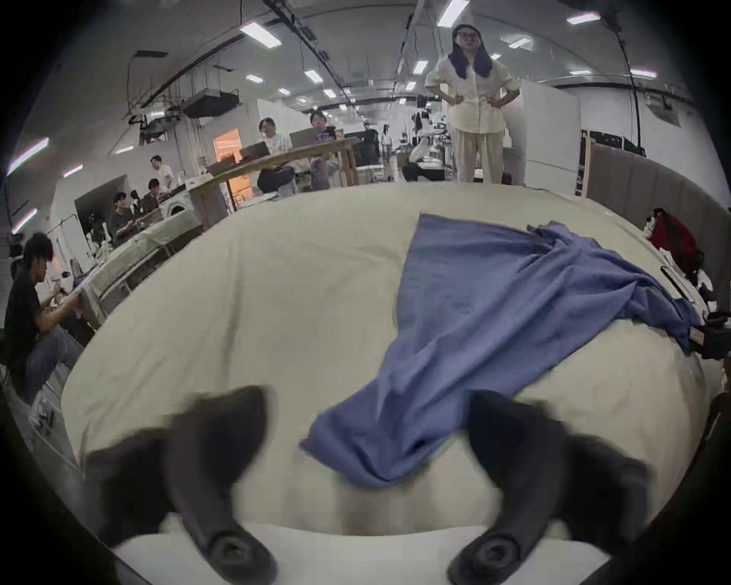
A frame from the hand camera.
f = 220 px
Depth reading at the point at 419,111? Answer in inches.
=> 99.6 in
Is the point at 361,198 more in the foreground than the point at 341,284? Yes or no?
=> no
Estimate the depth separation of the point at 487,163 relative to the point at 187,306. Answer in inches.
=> 33.5 in
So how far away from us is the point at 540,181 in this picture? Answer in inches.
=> 84.5 in
